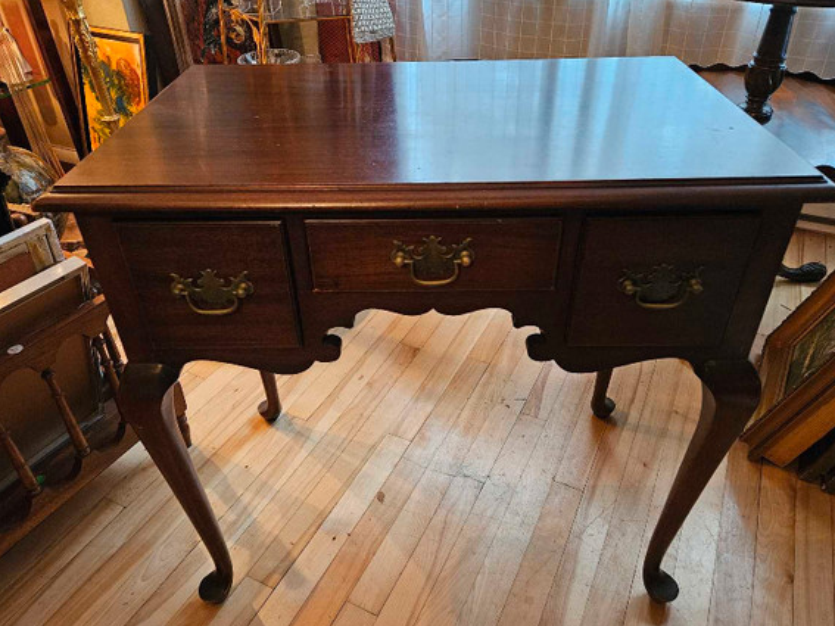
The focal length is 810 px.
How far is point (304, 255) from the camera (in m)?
0.864
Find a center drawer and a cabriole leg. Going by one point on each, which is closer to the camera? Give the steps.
Center drawer: at (433, 254), depth: about 85.4 cm
Cabriole leg: at (703, 457), depth: about 100.9 cm
Compare the depths: 85.4 < 100.9
Closer: center drawer
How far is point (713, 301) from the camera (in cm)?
88.4
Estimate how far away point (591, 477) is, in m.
1.383
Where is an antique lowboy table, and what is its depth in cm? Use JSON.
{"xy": [439, 229], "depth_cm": 83.9}
